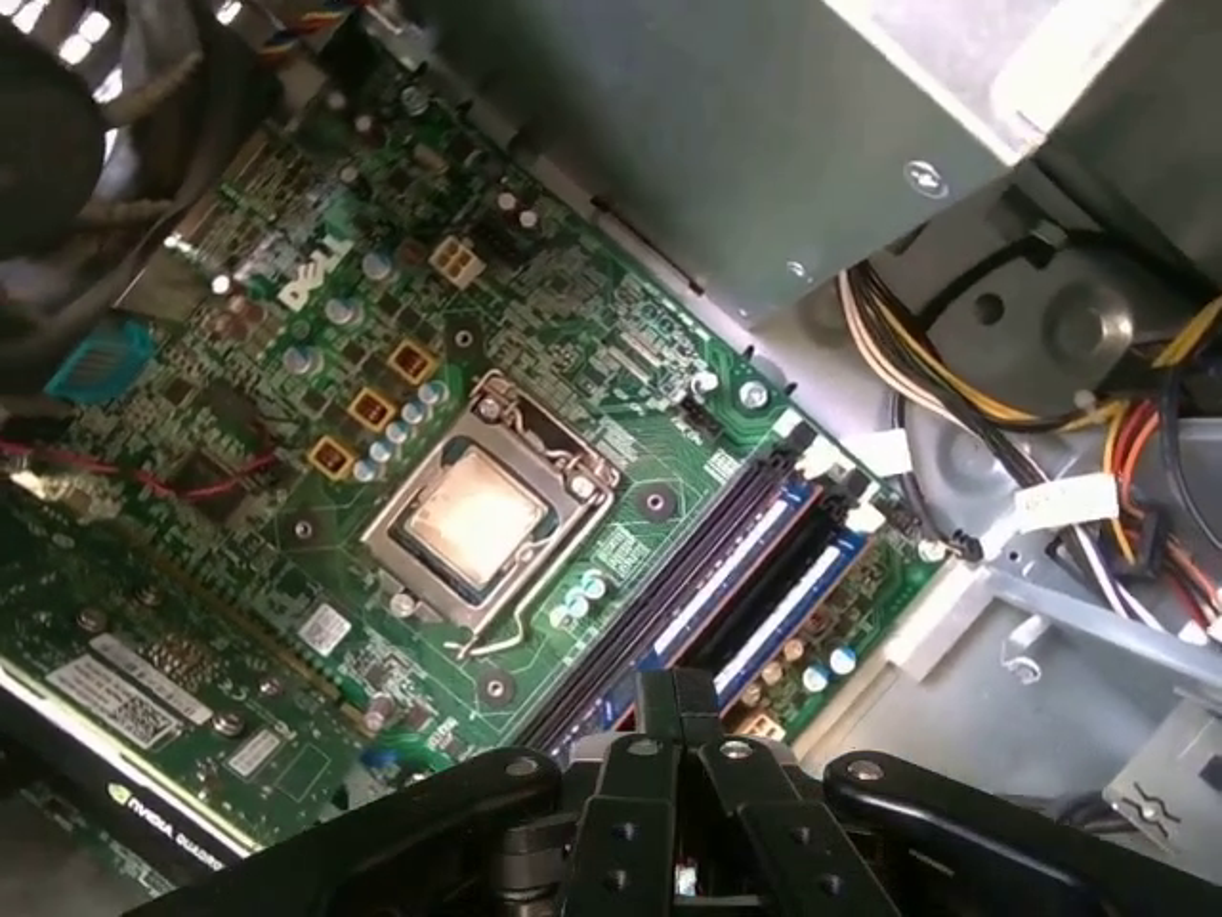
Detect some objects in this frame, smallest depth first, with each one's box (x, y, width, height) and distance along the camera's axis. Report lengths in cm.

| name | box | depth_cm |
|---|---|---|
| black cooling fan | [0, 0, 277, 395] | 13.8 |
| green computer motherboard | [0, 63, 800, 787] | 21.9 |
| multicolored cable bundle | [836, 262, 386, 368] | 22.0 |
| silver CPU processor | [361, 371, 258, 269] | 22.2 |

